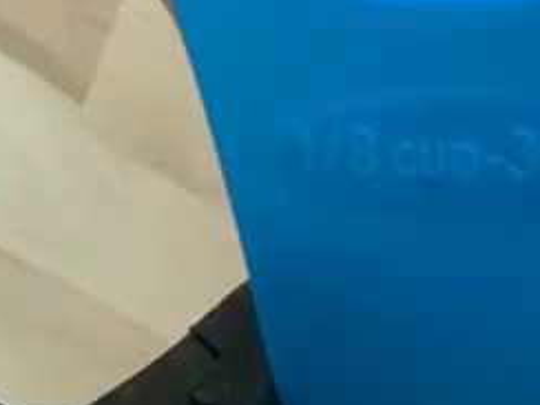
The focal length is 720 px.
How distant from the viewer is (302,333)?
6.6 cm

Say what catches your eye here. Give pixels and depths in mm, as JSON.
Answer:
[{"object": "blue top handle", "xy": [468, 330], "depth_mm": 61}]

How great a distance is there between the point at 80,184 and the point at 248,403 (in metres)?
0.146

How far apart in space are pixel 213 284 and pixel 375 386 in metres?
0.133

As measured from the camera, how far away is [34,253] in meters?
0.211

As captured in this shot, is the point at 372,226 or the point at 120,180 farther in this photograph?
the point at 120,180

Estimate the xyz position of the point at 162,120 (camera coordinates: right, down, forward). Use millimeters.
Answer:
(-26, -21, 185)

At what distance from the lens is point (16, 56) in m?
0.191

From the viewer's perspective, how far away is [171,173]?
0.189 metres

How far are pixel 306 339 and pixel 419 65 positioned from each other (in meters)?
0.028

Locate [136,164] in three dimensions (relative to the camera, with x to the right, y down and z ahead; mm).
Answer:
(-34, -10, 192)

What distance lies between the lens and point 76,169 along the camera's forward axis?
0.197 meters

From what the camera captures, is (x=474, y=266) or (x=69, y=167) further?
(x=69, y=167)

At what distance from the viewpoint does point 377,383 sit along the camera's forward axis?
0.217ft

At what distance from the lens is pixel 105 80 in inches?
7.32

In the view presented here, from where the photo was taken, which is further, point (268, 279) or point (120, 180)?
point (120, 180)

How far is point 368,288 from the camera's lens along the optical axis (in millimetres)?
61
